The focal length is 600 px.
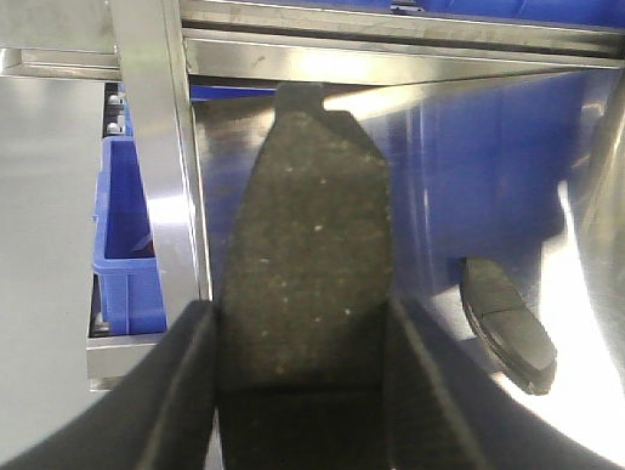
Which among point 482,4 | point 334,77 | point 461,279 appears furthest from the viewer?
point 482,4

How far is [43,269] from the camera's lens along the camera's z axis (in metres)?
1.532

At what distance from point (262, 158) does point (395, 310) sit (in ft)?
0.120

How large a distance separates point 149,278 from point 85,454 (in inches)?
33.41

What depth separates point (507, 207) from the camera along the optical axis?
1.677 ft

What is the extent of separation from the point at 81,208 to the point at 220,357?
5.666ft

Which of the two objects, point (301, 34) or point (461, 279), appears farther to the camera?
point (301, 34)

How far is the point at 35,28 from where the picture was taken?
1.922 ft

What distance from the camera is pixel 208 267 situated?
1.512ft

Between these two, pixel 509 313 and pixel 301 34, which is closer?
pixel 509 313

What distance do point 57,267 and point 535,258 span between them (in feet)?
4.420

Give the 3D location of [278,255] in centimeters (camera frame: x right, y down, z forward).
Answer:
(-0.6, 0.4, 10.9)

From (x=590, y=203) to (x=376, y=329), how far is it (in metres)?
0.467

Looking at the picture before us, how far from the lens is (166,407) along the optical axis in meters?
0.080

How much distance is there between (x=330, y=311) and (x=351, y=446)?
0.087 ft

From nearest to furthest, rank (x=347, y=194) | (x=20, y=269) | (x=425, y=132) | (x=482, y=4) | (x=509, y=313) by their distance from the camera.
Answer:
(x=347, y=194)
(x=509, y=313)
(x=425, y=132)
(x=482, y=4)
(x=20, y=269)

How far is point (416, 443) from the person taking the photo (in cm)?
8.9

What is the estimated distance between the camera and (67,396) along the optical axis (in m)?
1.267

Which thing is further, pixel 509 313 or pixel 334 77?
pixel 334 77

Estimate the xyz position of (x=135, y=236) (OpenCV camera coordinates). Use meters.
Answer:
(-0.342, 0.002, 1.161)

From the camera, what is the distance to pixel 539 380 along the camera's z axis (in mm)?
372

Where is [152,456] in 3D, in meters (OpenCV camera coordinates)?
(-0.018, 0.025, 0.070)

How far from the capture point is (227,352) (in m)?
0.110
